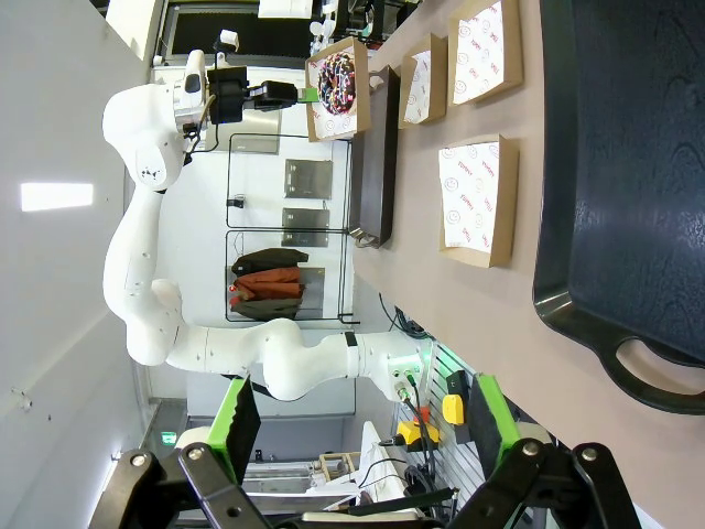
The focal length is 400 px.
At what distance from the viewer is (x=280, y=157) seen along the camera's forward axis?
13.539 feet

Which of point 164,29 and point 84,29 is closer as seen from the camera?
point 84,29

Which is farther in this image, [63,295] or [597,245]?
[63,295]

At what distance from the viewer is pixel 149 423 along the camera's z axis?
401.9 centimetres

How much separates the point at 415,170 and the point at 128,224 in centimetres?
53.1

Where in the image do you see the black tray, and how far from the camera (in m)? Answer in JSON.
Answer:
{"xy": [628, 165], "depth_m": 0.247}

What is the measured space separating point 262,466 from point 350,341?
426.1cm

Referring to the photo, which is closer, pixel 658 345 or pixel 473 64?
pixel 658 345

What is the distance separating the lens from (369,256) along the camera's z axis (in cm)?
95.9

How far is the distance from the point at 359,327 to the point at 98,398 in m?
2.744

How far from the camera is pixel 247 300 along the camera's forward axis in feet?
13.015

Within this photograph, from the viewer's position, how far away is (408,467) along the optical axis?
3.043 ft

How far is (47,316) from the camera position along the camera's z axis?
2119 millimetres

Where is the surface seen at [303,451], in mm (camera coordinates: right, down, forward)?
(-640, 2266, 4739)

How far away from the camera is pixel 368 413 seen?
3.927 metres

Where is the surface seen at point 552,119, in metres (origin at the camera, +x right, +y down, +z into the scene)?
(0.176, -0.136, 0.305)

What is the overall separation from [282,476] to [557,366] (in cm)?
474.8

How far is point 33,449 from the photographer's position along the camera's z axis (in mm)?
1721
